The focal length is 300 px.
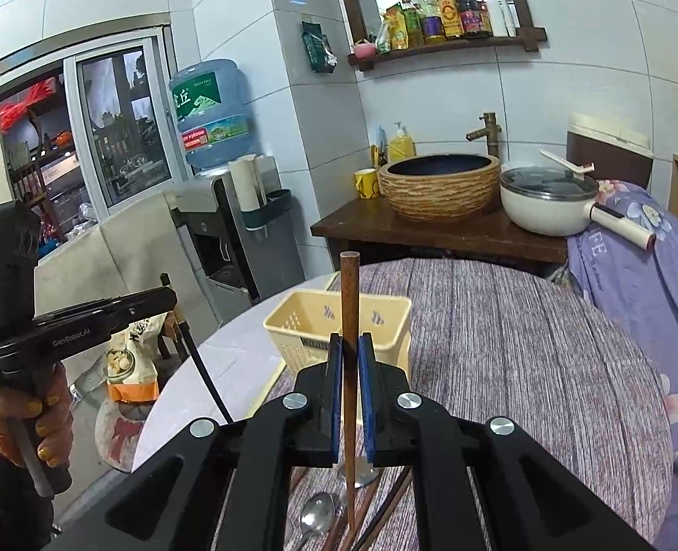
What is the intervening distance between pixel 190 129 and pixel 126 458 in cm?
97.4

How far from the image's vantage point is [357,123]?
1.13m

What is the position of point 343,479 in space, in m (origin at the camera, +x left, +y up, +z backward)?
(-0.003, -0.227, -0.280)

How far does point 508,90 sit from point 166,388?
4.174ft

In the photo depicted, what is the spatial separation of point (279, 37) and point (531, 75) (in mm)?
858

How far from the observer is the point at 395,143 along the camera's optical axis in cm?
107.9

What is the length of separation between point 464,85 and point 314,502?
3.945 feet

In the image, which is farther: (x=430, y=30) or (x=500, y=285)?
(x=430, y=30)

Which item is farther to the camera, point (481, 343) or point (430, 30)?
point (430, 30)

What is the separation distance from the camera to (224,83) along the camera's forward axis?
816 millimetres

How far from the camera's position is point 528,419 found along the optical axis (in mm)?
276

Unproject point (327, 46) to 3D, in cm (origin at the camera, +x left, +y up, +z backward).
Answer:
(4.6, 80.5, -84.2)

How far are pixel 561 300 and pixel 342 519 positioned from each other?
0.48m

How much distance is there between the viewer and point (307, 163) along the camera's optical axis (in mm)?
969

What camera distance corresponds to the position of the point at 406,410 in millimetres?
74

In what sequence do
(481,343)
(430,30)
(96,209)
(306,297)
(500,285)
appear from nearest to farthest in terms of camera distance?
(306,297)
(481,343)
(500,285)
(430,30)
(96,209)

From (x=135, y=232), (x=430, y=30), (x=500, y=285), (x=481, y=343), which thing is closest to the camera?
(x=481, y=343)

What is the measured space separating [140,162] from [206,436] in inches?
51.57

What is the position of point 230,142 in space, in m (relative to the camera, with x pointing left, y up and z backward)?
(0.374, 0.451, -0.916)

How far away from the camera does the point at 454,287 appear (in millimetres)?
542

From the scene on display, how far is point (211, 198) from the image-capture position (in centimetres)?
88.7

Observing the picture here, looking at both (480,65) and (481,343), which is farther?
(480,65)

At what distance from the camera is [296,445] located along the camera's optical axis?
0.07m
